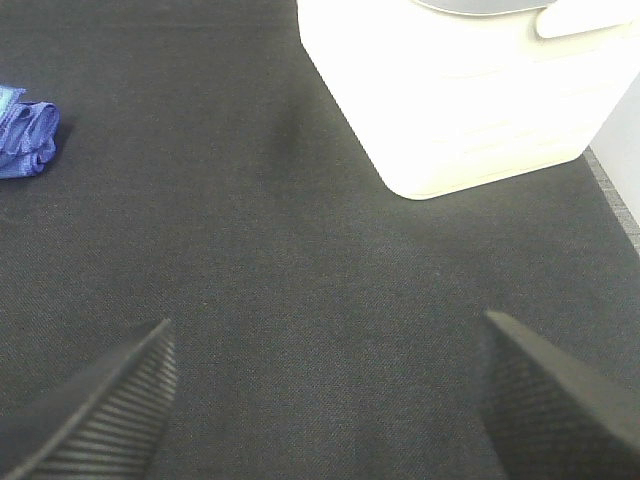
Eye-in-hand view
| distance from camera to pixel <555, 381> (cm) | 9 |
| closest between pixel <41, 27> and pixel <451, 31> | pixel <451, 31> |
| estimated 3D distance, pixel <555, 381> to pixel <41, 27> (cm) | 64 |
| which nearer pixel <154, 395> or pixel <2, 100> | pixel <154, 395> |
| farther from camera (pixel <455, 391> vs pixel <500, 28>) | pixel <455, 391> |
